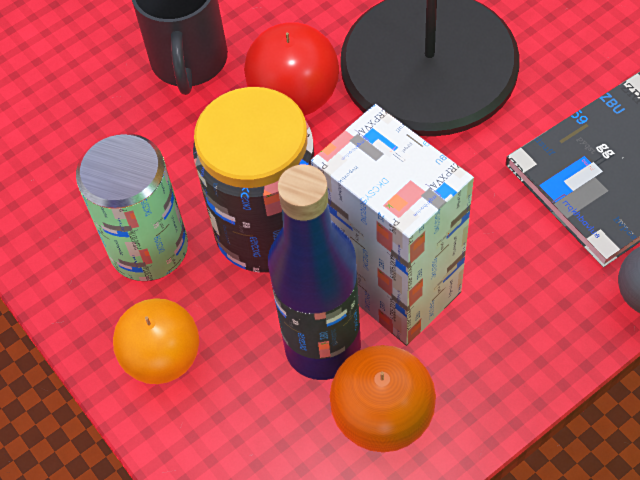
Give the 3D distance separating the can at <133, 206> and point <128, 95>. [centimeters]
about 22.6 cm

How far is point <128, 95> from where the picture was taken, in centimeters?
about 103.8 cm

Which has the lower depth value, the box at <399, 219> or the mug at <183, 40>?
the box

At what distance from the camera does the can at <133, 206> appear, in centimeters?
about 84.1 cm

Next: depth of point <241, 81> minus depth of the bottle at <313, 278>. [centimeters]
about 28.0 cm

